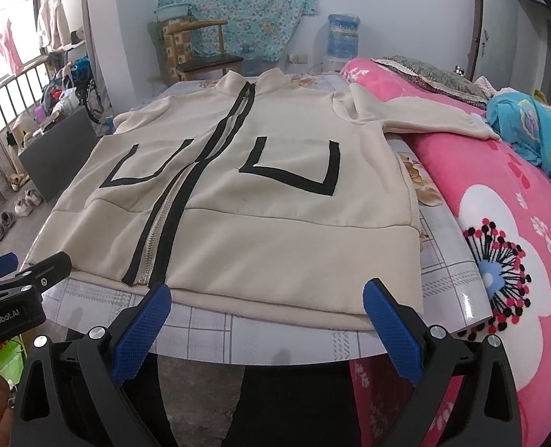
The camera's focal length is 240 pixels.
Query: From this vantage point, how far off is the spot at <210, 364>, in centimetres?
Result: 15.6 centimetres
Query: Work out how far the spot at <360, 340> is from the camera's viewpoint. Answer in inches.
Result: 6.4 inches
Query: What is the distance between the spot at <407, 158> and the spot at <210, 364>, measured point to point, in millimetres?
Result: 349 millimetres
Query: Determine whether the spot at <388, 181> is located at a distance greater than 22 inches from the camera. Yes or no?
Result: No
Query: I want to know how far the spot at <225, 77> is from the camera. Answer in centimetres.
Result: 45.2 centimetres
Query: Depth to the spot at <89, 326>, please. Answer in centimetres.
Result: 16.0 centimetres
